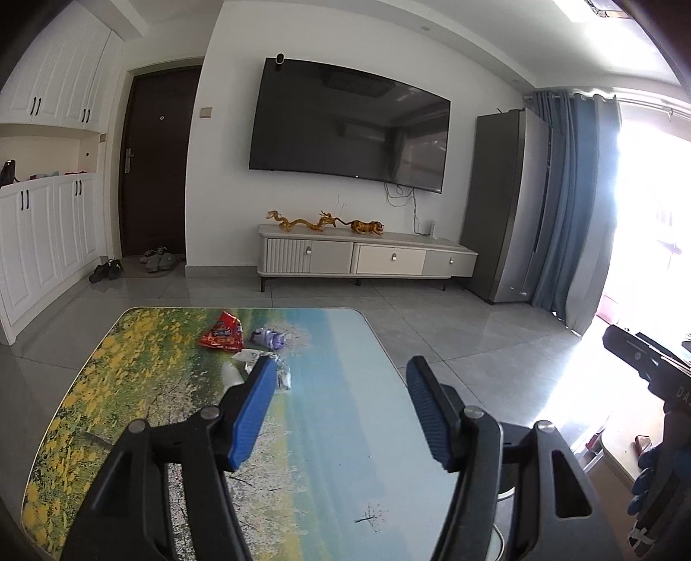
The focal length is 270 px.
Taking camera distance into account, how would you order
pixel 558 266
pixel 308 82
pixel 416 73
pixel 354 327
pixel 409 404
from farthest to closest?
pixel 558 266 → pixel 416 73 → pixel 308 82 → pixel 354 327 → pixel 409 404

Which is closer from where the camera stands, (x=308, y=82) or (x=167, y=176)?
(x=308, y=82)

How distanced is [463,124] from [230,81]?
6.565 ft

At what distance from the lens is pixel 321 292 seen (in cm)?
186.7

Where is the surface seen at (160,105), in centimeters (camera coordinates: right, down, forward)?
(-174.5, -178.4, 162.1)

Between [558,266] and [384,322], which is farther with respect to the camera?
[558,266]

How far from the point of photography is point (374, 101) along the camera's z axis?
63.38 inches

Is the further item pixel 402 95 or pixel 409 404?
pixel 402 95

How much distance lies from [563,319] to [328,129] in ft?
8.687

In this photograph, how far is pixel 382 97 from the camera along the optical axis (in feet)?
5.268

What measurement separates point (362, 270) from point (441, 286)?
872 millimetres

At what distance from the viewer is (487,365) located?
4.018 ft

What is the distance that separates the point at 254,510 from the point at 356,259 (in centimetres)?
172.9

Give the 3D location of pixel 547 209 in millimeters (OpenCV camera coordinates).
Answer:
(1851, -736, 1776)

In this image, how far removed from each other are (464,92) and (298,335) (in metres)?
2.610

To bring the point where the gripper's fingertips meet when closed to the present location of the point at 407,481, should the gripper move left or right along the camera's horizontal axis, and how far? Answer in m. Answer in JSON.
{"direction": "right", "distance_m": 0.075}

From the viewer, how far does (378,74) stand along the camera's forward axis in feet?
5.135

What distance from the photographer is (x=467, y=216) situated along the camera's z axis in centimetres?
225.8

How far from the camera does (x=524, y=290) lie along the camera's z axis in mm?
2068

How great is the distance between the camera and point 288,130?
1.554 metres

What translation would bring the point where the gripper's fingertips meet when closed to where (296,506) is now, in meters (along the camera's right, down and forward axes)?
(-0.047, 0.188, 0.072)

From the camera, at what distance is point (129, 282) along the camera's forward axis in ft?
5.202

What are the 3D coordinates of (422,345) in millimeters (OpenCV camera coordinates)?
(432, 294, 1369)

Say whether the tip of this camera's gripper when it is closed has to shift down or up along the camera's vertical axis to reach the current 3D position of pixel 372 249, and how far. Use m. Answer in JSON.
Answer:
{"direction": "up", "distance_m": 0.327}

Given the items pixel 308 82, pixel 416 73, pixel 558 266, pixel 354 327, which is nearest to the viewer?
pixel 354 327

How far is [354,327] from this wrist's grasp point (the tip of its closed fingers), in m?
0.435

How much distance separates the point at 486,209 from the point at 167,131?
9.976 feet
